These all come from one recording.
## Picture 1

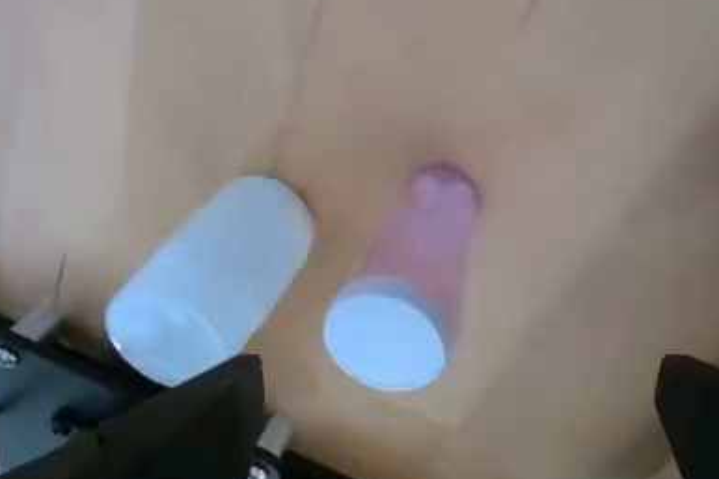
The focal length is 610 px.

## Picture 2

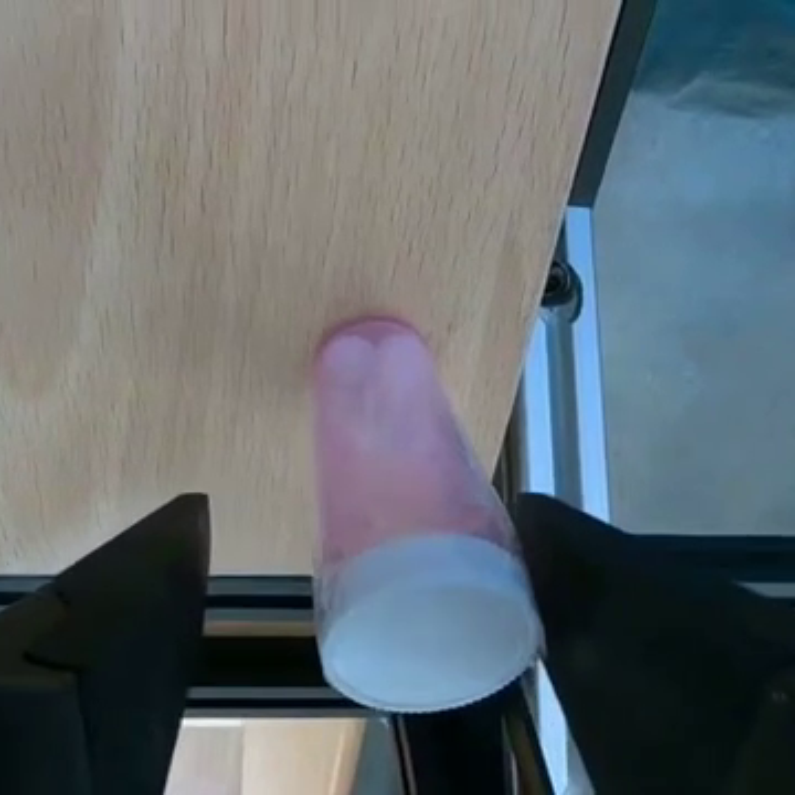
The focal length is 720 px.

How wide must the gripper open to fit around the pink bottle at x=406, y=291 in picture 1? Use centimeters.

Around 2.2 centimetres across.

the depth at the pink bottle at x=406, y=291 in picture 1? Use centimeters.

The camera is 12.0 centimetres from the pink bottle at x=406, y=291 in picture 1.

